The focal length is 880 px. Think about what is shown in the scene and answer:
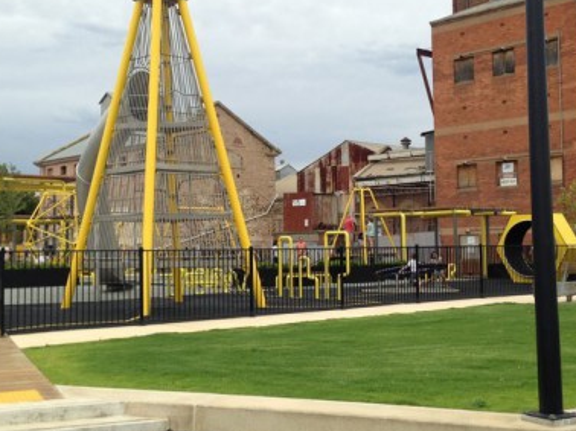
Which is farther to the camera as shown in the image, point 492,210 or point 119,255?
point 492,210

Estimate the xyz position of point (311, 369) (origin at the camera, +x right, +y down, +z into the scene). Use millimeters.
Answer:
(288, 1894, 10896)

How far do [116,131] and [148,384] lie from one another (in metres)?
13.2

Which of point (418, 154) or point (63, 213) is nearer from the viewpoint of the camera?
point (63, 213)

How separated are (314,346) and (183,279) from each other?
11256 millimetres

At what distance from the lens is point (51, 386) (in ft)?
33.3

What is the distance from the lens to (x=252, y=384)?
9757mm

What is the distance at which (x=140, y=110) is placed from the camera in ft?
74.5

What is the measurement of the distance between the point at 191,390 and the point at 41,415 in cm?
162

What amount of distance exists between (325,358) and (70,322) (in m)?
7.62

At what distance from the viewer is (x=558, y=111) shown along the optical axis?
40049 mm

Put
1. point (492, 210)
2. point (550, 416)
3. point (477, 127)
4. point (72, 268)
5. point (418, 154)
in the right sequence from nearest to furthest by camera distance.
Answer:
1. point (550, 416)
2. point (72, 268)
3. point (492, 210)
4. point (477, 127)
5. point (418, 154)

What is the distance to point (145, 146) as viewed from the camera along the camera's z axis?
21679 mm

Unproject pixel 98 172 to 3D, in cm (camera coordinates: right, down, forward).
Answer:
(-469, -105, 2157)

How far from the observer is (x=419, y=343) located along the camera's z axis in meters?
13.6

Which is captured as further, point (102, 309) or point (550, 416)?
point (102, 309)

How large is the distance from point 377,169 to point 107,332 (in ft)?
158

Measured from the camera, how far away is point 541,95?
7.13 metres

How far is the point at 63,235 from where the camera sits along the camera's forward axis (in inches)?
1704

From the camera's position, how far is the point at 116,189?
915 inches

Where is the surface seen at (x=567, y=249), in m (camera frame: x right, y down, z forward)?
(9.34, 1.11, 29.74)

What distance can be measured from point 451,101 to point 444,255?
10.7 m

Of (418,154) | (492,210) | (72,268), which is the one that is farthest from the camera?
(418,154)
